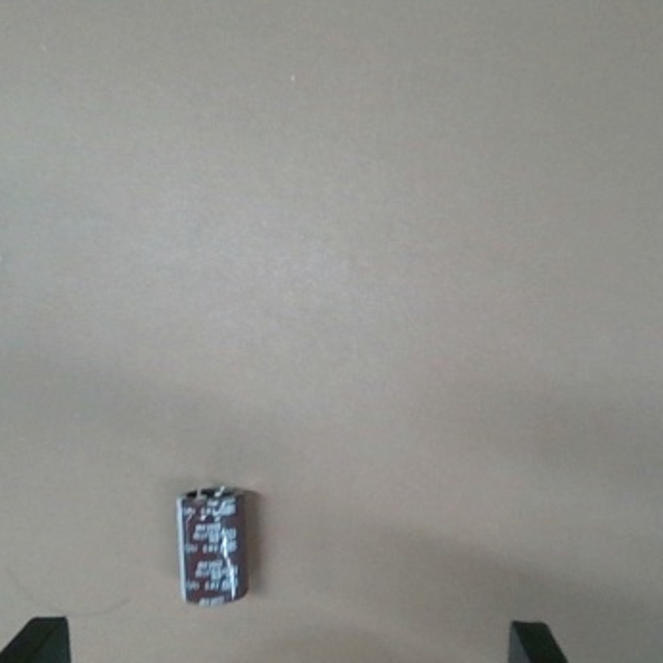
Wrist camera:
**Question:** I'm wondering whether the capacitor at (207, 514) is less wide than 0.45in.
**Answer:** no

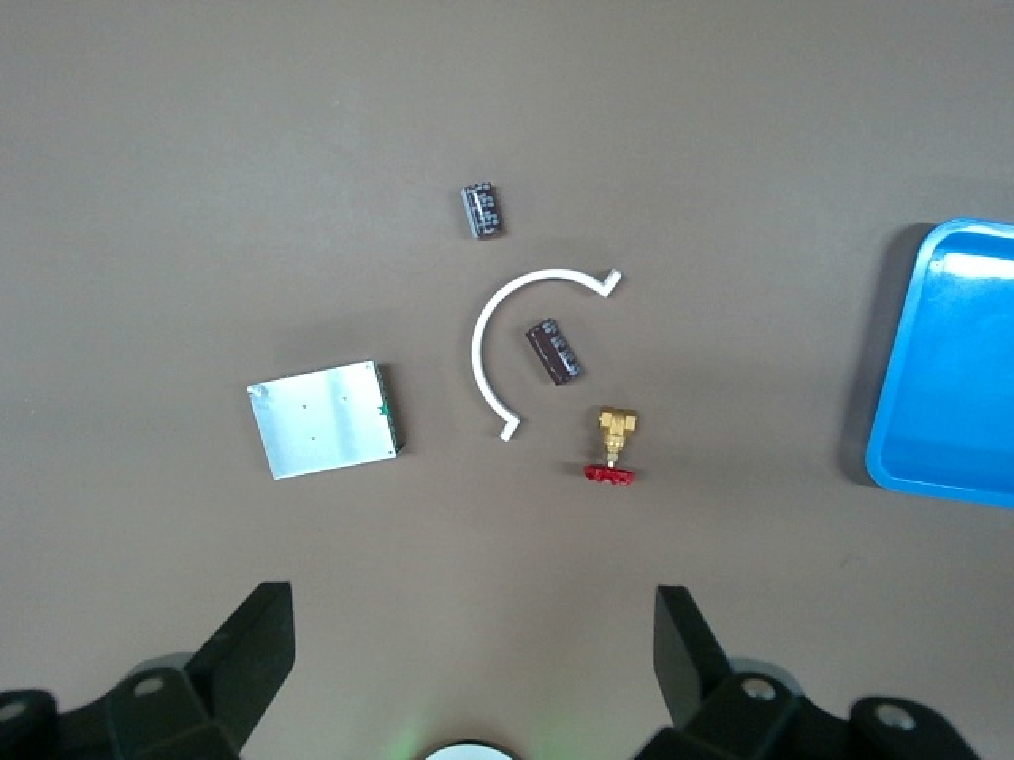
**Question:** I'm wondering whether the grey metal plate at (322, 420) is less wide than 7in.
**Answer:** yes

